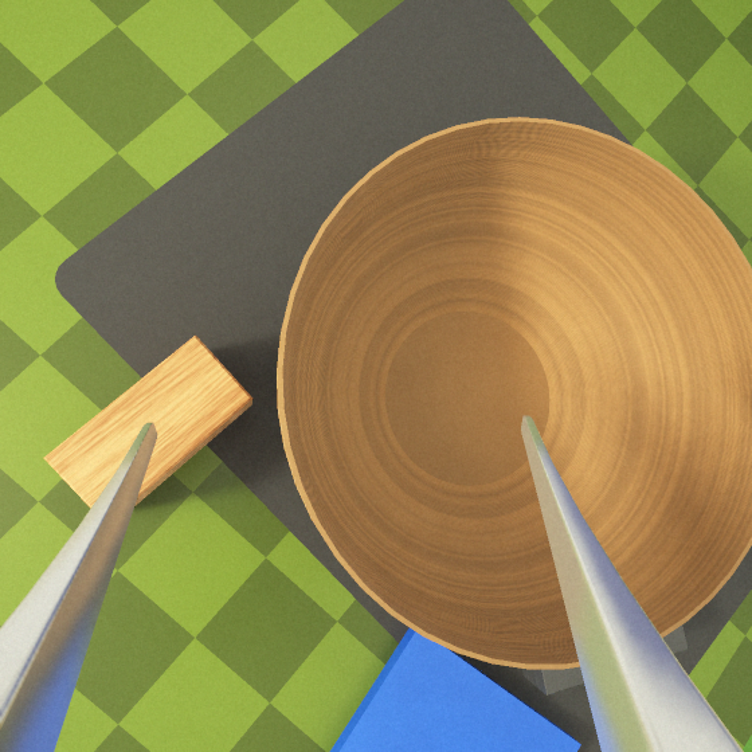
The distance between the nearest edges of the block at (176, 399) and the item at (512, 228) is 1.7 cm.
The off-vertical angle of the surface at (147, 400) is 90 degrees.
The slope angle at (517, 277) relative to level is 38 degrees.
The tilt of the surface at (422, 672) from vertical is 90 degrees.
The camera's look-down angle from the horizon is 76 degrees.
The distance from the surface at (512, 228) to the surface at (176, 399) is 18.5 cm.
